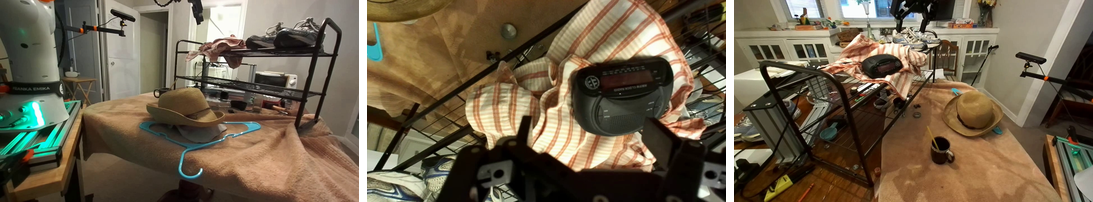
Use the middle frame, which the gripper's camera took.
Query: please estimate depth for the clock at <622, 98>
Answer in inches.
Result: Approx. 10.4 in
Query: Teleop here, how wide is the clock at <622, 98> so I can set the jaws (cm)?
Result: Approx. 13.6 cm
